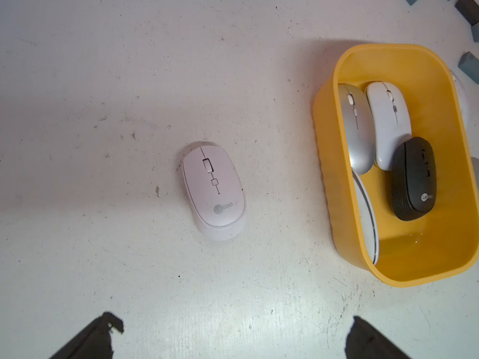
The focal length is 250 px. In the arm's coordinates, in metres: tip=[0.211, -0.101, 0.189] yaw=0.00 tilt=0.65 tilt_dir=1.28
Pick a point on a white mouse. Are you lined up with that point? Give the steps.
White mouse: at (213, 191)
Spot straight below the gripper: (192, 269)
Offset right in the image ≈ 0.018 m
Offset up in the image ≈ 0.077 m
Image right, in the arm's axes = (cos(yaw), sin(yaw)) = (cos(0.00), sin(0.00)) = (1.000, 0.000)
Image up, in the arm's axes = (-sin(yaw), cos(yaw)) = (0.000, 1.000)
Move = offset right * image right + offset up * image up = 0.018 * (1.000, 0.000) + 0.077 * (0.000, 1.000) = (0.018, 0.077) m
Goal = tip + move = (0.211, -0.101) + (0.018, 0.077) = (0.229, -0.024) m
Distance to move = sqrt(0.018^2 + 0.077^2) = 0.079 m
Lined up (within 0.02 m)? 0.079 >= 0.02, so no
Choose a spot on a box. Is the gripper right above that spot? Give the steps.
Box: at (409, 279)
Spot straight below the gripper: (192, 269)
Offset right in the image ≈ 0.217 m
Offset up in the image ≈ -0.008 m
Image right, in the arm's axes = (cos(yaw), sin(yaw)) = (cos(0.00), sin(0.00)) = (1.000, 0.000)
Image up, in the arm's axes = (-sin(yaw), cos(yaw)) = (0.000, 1.000)
Move = offset right * image right + offset up * image up = 0.217 * (1.000, 0.000) + (-0.008) * (0.000, 1.000) = (0.217, -0.008) m
Goal = tip + move = (0.211, -0.101) + (0.217, -0.008) = (0.428, -0.109) m
Distance to move = sqrt(0.217^2 + (-0.008)^2) = 0.217 m
Lined up (within 0.02 m)? 0.217 >= 0.02, so no
